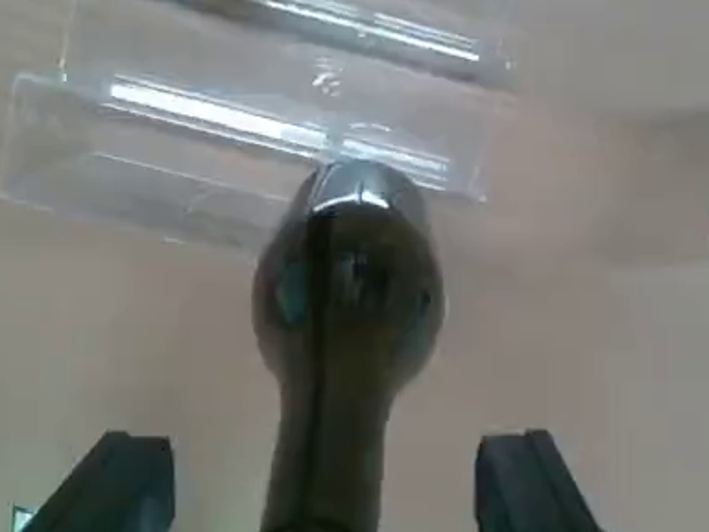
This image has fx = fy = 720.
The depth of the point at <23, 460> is 66.1 cm.
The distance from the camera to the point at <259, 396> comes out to 63.5 cm.
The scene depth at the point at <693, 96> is 54.6 cm.
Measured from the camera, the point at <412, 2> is 53.1 cm away.
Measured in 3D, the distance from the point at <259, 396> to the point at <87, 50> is 31.8 cm.
